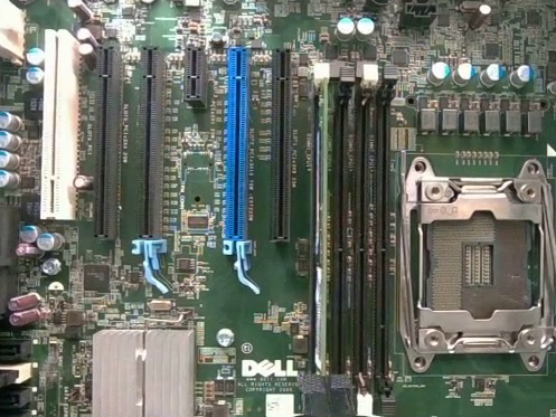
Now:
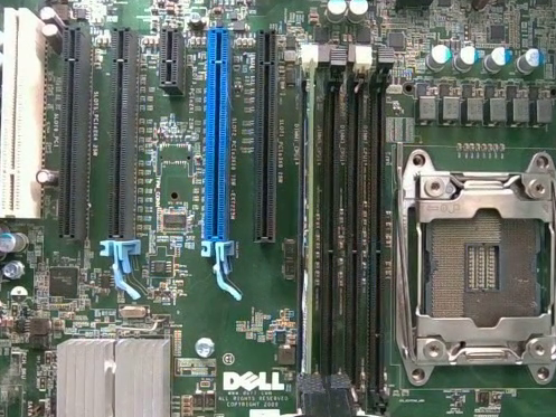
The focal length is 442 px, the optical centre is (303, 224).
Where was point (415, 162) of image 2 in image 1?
[417, 169]
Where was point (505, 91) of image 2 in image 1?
[499, 103]
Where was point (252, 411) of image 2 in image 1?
[268, 396]
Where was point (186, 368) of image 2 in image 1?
[208, 356]
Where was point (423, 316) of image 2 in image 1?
[424, 309]
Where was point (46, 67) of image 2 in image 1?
[80, 82]
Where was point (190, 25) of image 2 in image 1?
[212, 43]
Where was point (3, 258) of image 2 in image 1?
[42, 256]
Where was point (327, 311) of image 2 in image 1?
[337, 304]
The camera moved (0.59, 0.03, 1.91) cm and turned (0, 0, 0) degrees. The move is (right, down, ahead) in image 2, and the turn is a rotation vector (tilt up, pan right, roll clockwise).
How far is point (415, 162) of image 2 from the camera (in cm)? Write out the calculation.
Same point in image 1: (417, 169)
Lens distortion: small
Without the rotation = (417, 169) rotated by (0, 0, 0) degrees = (417, 169)
Parallax in y = 169 - 162 = 7 px, too small to triangulate
Depth by eye ≈ 20.0 cm
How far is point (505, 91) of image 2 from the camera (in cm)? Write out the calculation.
Same point in image 1: (499, 103)
Lens distortion: small
Without the rotation = (499, 103) rotated by (0, 0, 0) degrees = (499, 103)
Parallax in y = 103 - 91 = 12 px
Pixels from centre = 103 - 224 = -121 px
Depth = (focal length · move down - pixels from centre · move ahead) / parallax = (442 · 0.03 - (-121) · 1.91) / 12 = (13.26 - (-231.11)) / 12 = 244.37 / 12 = 20.4 cm
